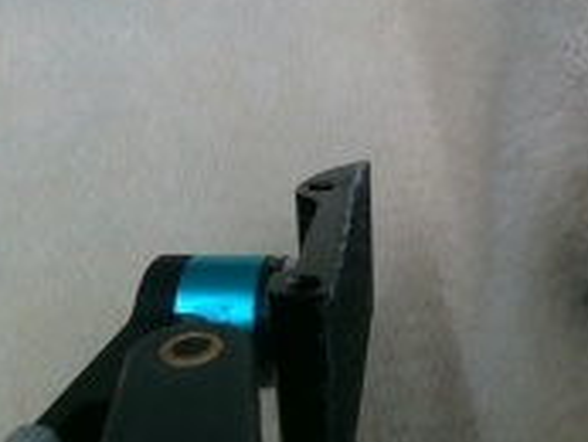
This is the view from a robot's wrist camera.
**Tell me how far into the scene point <239, 283> sits, measured from the camera. (in m) Use a full sentence.**
The distance between the camera and point <239, 283> comes out to 0.081 metres.

**hey which is further back, point <222, 243> or point <93, 399>
Use a full sentence.**
When point <222, 243> and point <93, 399> are compared by camera distance, the farther is point <222, 243>.

**Tell me the distance from the viewpoint to point <243, 311>. (in m) Use a full sentence.**
Point <243, 311> appears at a camera distance of 0.079 metres.

